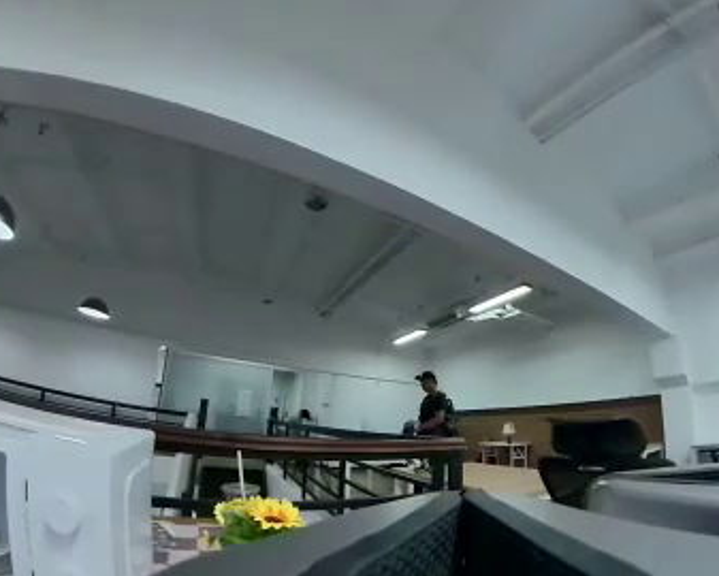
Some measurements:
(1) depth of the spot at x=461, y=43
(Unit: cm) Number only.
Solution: 190.4
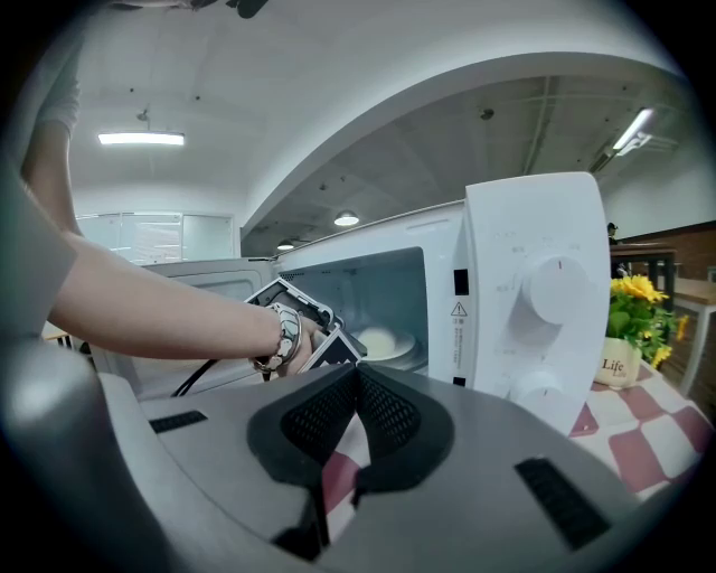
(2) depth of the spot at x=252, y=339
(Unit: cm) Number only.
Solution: 12.5
